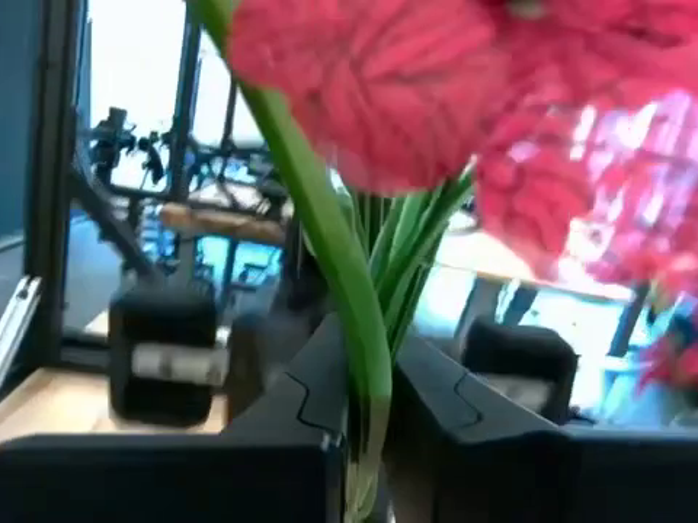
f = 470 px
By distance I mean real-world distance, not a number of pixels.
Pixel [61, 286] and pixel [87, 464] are 55 cm apart.
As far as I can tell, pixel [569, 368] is 19 cm from the camera.
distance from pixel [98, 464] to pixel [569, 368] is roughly 19 cm
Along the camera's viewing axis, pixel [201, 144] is 184 cm out.
